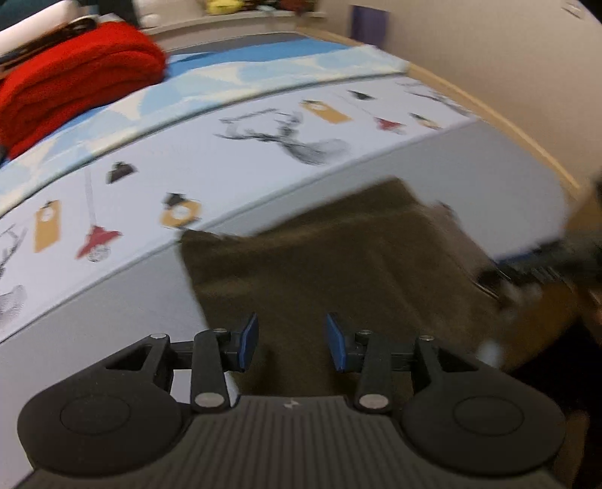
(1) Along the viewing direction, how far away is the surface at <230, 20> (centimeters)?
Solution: 101.5
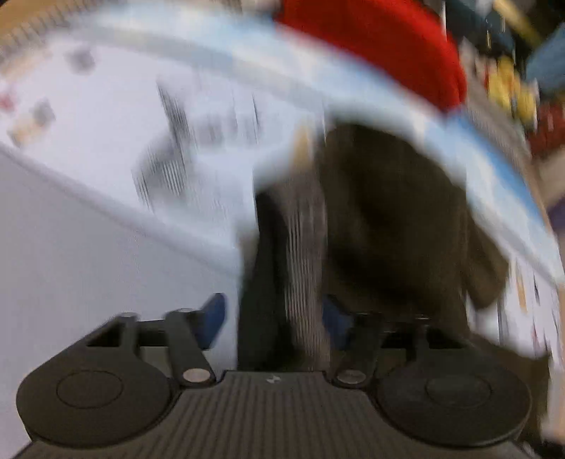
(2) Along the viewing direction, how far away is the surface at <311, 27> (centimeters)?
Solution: 51.1
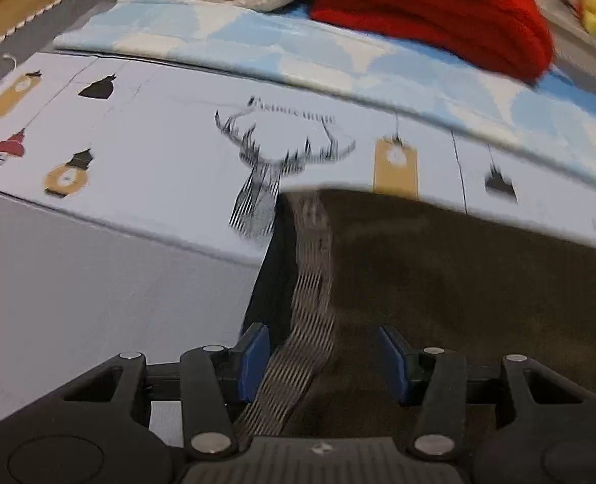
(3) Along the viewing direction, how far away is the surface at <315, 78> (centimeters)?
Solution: 57.7
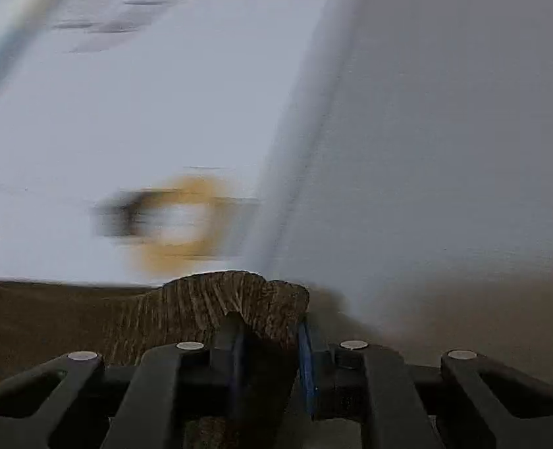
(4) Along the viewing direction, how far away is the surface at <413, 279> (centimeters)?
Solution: 18.3
